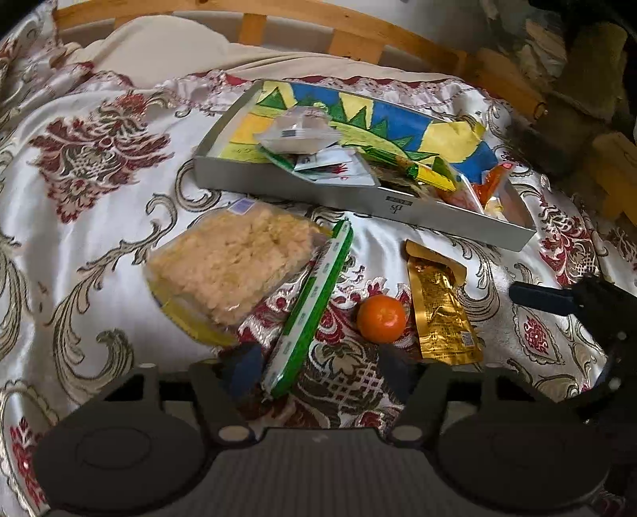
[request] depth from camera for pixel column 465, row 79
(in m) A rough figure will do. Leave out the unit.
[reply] 0.55
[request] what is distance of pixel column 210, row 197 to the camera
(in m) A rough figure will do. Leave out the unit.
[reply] 0.24
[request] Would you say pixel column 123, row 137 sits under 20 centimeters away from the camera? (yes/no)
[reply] no
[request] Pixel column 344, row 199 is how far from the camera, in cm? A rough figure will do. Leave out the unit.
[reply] 25
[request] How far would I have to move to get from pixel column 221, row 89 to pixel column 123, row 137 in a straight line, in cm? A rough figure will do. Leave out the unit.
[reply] 17
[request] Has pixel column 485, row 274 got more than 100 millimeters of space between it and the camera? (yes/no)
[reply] yes
